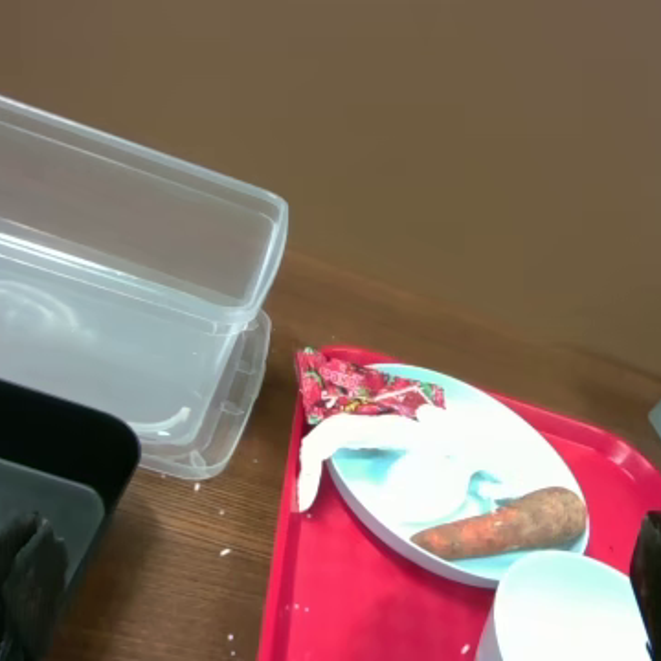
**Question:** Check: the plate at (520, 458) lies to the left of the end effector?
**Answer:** No

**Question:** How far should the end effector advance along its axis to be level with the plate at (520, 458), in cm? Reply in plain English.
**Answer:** The along-axis distance from the fingertips to the plate at (520, 458) works out to 27.1 centimeters.

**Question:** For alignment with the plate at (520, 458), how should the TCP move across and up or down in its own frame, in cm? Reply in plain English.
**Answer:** Aligning the claw with the plate at (520, 458) in the tool frame takes 12.2 centimeters right and 19.5 centimeters down.

